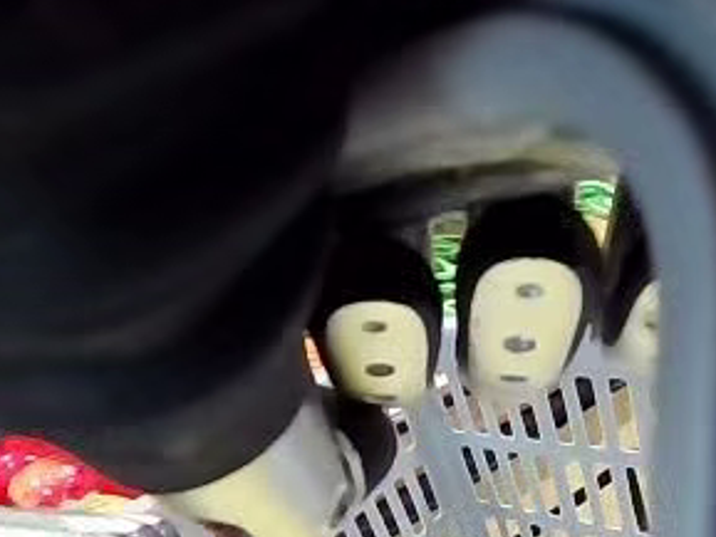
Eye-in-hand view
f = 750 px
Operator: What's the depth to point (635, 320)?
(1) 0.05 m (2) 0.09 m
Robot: 2
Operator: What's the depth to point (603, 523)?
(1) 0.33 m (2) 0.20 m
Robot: 1
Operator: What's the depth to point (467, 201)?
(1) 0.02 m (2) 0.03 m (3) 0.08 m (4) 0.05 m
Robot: 3
